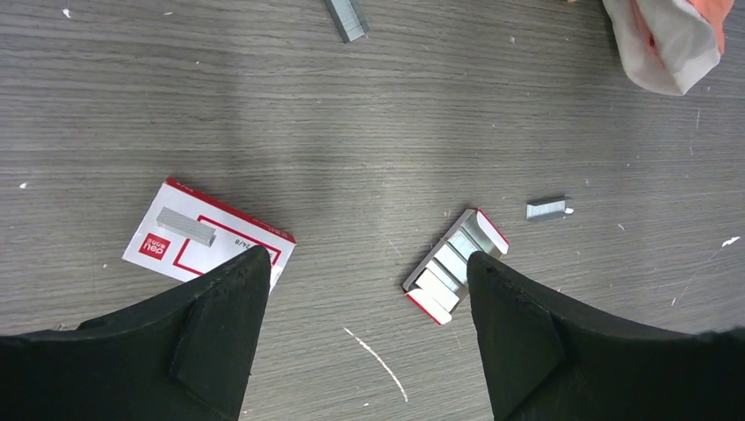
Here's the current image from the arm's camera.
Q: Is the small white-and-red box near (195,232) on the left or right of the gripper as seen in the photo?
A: left
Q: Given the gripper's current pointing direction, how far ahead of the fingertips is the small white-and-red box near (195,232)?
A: approximately 23 mm
